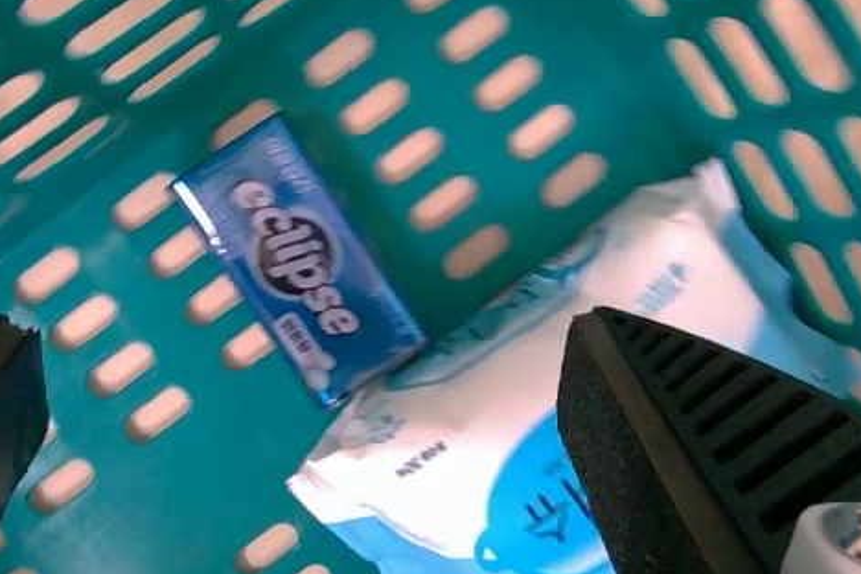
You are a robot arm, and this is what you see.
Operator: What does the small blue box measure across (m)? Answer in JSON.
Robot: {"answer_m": 0.035}
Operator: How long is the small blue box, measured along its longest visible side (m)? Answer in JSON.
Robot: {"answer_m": 0.075}
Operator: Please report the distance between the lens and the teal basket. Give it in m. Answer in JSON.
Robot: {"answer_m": 0.218}
